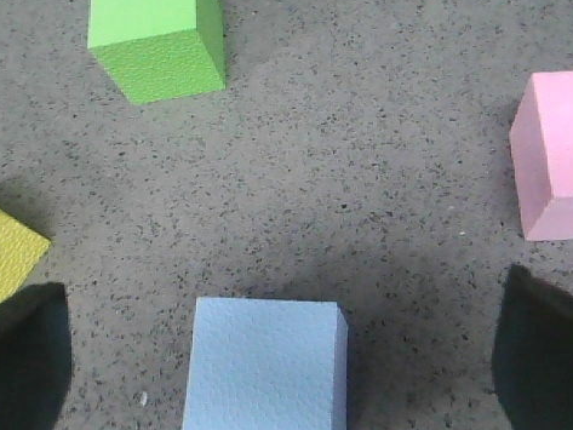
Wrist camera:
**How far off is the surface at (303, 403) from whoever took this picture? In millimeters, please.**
229 mm

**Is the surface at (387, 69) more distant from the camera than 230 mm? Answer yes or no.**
yes

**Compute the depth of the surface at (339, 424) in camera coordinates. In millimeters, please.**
251 mm

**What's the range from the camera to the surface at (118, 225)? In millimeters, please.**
338 mm

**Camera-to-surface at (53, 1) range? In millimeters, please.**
409 mm

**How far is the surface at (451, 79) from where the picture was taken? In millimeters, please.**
333 mm

